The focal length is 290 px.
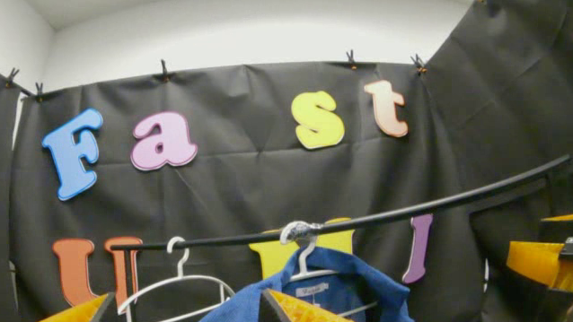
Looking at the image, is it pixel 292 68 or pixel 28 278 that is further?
pixel 292 68

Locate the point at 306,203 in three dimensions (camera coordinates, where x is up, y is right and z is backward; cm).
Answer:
(-14.3, 6.5, -86.9)

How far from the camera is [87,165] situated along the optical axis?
75.0 cm

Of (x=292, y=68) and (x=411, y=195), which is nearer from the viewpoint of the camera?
(x=411, y=195)

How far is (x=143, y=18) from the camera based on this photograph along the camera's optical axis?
182.7cm

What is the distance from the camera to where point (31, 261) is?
565 millimetres

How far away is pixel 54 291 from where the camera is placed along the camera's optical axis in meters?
0.562

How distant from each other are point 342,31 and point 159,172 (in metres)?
1.614

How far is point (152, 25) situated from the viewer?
5.886 ft

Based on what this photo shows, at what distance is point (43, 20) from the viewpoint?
1.502 meters

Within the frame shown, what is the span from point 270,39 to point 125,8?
1.363m

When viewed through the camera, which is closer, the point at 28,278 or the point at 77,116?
the point at 28,278

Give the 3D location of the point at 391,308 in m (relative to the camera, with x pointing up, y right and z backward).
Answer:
(-0.230, 0.172, -0.348)

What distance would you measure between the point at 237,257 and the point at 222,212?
15.7cm

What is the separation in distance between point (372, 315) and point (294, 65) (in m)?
1.013

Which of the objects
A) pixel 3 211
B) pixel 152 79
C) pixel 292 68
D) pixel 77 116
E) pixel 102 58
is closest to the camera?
pixel 3 211

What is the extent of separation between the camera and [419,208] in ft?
1.180

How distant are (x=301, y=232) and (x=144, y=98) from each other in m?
0.817

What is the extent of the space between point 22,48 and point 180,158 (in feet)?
5.909

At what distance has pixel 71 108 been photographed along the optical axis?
32.39 inches

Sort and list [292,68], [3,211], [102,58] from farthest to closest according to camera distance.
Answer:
[102,58] > [292,68] > [3,211]

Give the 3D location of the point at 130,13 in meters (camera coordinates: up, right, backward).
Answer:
(1.443, -1.171, -1.846)

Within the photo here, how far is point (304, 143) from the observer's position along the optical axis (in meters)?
0.947
